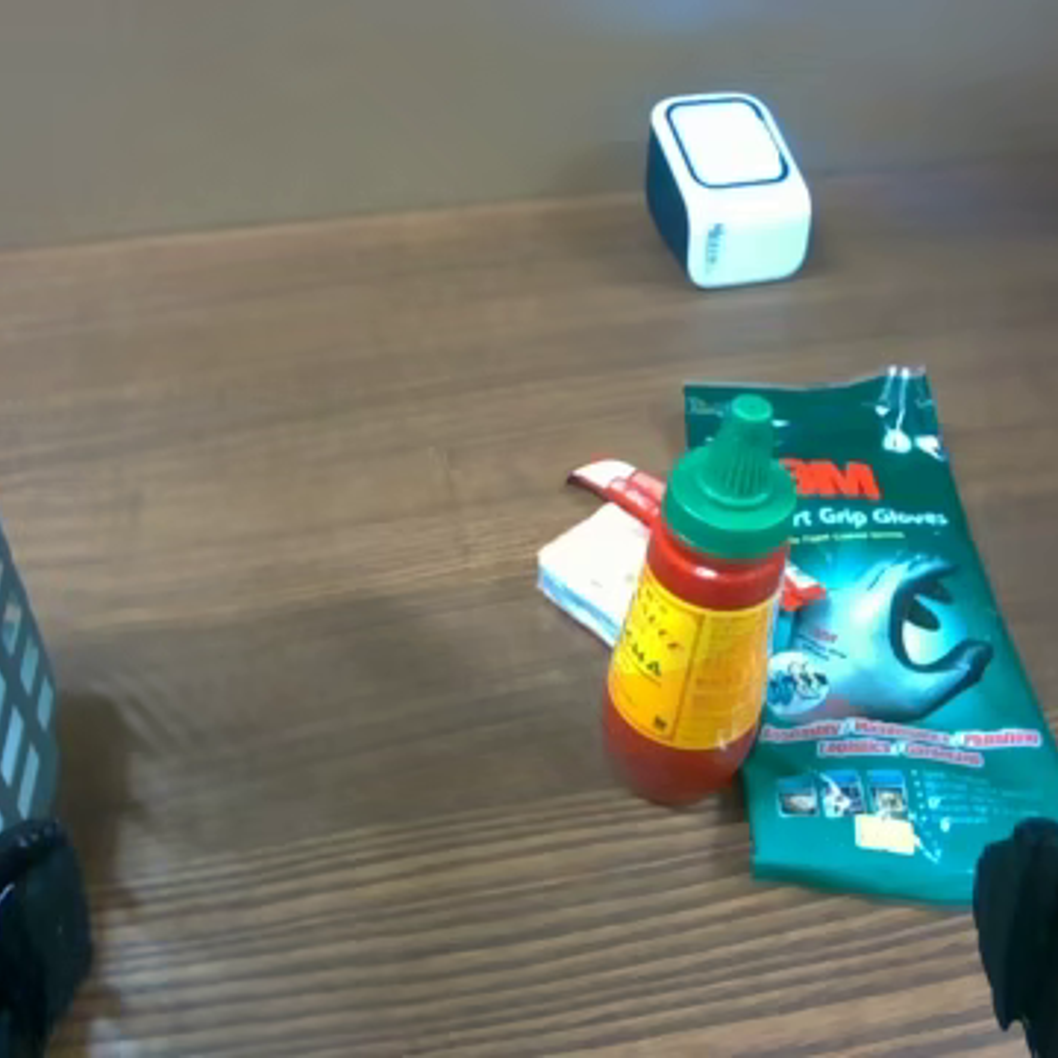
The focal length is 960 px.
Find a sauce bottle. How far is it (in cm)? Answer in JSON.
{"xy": [683, 695], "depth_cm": 33.3}
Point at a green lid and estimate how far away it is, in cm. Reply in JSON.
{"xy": [730, 501], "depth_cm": 28.7}
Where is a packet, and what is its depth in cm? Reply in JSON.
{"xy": [906, 762], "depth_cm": 37.8}
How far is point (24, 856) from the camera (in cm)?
8.5
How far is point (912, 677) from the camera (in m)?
0.413
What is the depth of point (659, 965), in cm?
34.0
